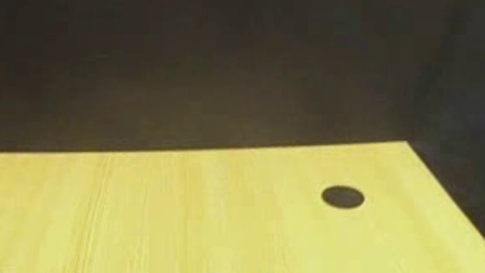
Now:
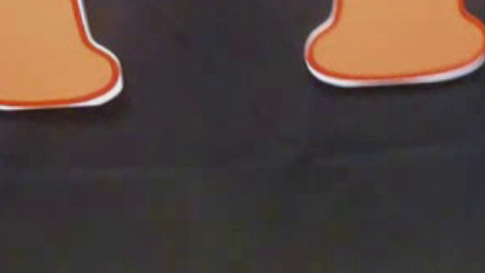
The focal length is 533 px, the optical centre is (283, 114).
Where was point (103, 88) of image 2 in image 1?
out of view
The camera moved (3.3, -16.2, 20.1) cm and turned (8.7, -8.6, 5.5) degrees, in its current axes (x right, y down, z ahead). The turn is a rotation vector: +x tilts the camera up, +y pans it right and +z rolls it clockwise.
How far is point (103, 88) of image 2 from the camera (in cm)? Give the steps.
In image 1: out of view, so can't triangulate
Depth ≈ 45.2 cm
